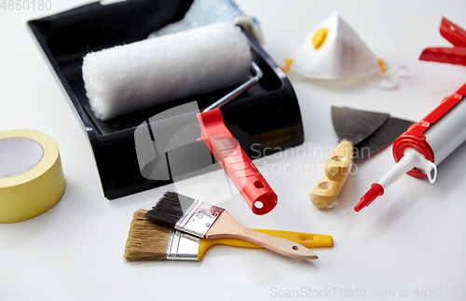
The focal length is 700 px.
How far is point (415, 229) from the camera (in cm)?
67.2
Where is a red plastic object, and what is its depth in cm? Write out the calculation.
Pixel: (236, 163)
Edge pixels: (201, 113), (269, 211)
Span in the image = sqrt((269 - 201)^2 + (211 - 113)^2) = 119 px
Actual span: about 11.1 cm
Distance = focal length * actual span / span in the image = 700 * 11.1 / 119 = 65.3 cm
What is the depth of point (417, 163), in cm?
71.1
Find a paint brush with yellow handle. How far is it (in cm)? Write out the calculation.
Pixel: (193, 245)
Edge pixels: (126, 243), (333, 241)
Span in the image = sqrt((333 - 126)^2 + (243 - 241)^2) = 207 px
Actual span: about 19.2 cm
Distance = focal length * actual span / span in the image = 700 * 19.2 / 207 = 64.9 cm
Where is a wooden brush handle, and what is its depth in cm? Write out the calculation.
Pixel: (256, 238)
Edge pixels: (212, 225), (316, 256)
Span in the image = sqrt((316 - 212)^2 + (256 - 225)^2) = 109 px
Actual span: about 9.9 cm
Distance = focal length * actual span / span in the image = 700 * 9.9 / 109 = 63.6 cm
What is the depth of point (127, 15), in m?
0.91
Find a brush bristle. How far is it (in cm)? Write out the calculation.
Pixel: (146, 239)
Edge pixels: (142, 210), (149, 259)
Span in the image = sqrt((149 - 142)^2 + (259 - 210)^2) = 49 px
Actual span: about 4.6 cm
Distance = focal length * actual span / span in the image = 700 * 4.6 / 49 = 65.7 cm
